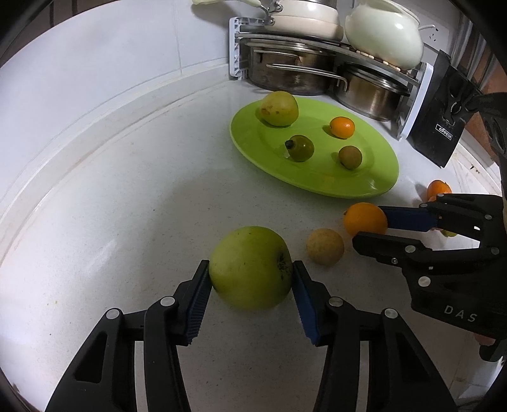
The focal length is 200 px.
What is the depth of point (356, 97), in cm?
29.3
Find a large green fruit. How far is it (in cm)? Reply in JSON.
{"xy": [250, 263], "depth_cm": 9.1}
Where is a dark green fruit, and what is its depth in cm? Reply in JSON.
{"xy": [300, 146], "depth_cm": 18.2}
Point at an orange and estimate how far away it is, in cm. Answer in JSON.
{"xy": [363, 216], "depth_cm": 12.7}
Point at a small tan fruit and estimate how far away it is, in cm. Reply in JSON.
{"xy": [324, 243], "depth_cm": 12.5}
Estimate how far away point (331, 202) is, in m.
0.174
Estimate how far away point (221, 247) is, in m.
0.101
